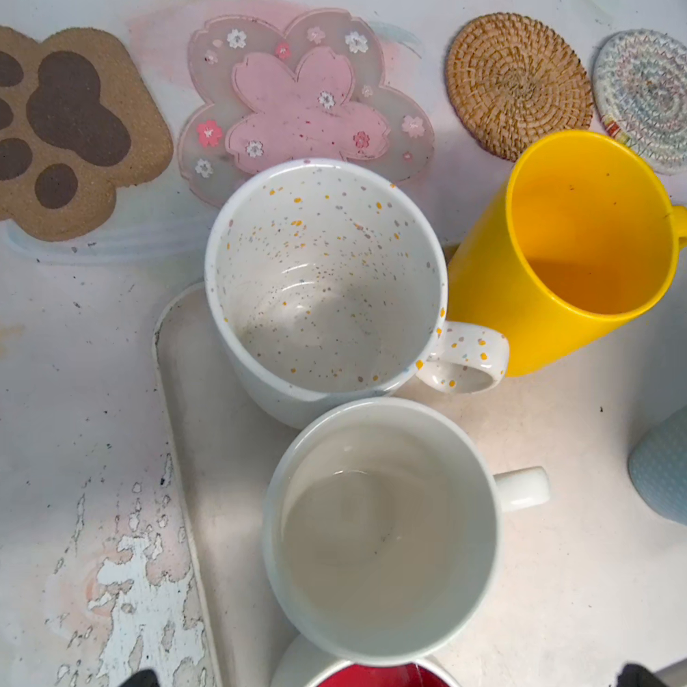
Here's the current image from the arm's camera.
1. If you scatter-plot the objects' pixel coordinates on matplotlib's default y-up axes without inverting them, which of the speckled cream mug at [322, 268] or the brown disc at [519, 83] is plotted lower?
the brown disc
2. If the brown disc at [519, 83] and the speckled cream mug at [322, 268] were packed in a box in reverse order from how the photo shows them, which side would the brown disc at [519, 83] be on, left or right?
left
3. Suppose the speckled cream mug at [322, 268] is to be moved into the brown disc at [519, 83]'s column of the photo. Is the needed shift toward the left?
no
